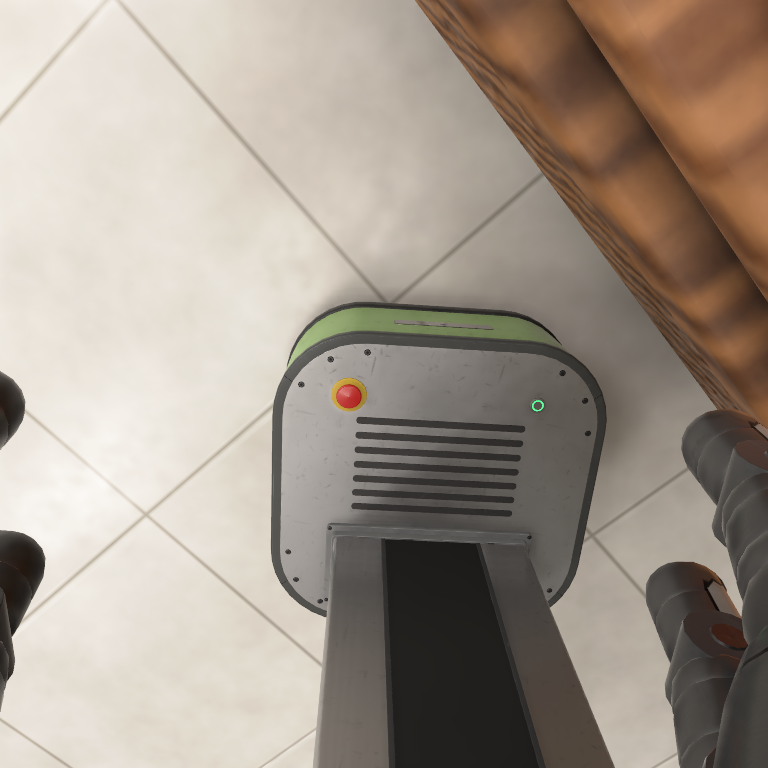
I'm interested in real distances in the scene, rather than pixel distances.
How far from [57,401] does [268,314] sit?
1.329ft

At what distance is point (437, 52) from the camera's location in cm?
92.6

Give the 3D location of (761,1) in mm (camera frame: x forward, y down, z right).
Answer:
(242, -147, 146)

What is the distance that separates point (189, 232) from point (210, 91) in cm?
21.2

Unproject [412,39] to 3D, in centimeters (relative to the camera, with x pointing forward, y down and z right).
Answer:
(92.0, -50.4, 4.2)

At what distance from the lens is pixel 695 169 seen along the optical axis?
0.275 metres

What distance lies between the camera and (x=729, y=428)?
120 mm

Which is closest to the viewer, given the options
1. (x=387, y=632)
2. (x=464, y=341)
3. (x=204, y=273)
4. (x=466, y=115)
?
(x=387, y=632)

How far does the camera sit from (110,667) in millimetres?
1290

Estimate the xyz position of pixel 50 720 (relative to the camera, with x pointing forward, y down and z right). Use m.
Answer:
(1.334, 0.714, -0.708)

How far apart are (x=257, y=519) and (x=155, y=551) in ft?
0.688

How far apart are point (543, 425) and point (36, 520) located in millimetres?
942

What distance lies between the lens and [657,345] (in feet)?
3.564

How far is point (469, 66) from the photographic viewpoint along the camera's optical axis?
81.3 cm

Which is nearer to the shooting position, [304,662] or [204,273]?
[204,273]

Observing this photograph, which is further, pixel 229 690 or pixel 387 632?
pixel 229 690

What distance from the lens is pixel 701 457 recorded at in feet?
0.394

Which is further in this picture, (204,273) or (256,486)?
(256,486)

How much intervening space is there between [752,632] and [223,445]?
110.7 centimetres

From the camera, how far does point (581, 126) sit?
293 mm

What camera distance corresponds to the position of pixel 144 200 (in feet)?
3.234

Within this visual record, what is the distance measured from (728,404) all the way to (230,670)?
106.7 centimetres

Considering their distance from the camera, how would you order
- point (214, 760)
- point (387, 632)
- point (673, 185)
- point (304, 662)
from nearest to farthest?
point (673, 185), point (387, 632), point (304, 662), point (214, 760)
